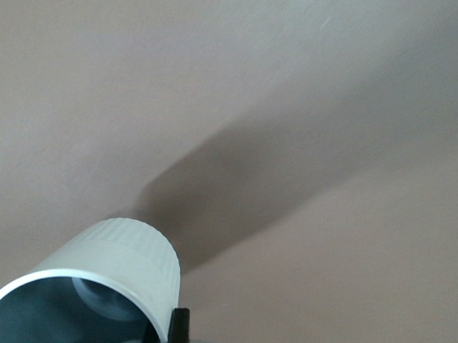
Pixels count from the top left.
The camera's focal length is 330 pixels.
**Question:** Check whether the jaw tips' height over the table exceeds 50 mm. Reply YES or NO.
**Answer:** YES.

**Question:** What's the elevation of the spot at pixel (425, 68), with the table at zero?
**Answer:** 0 mm.

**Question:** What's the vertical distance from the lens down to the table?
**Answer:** 240 mm.

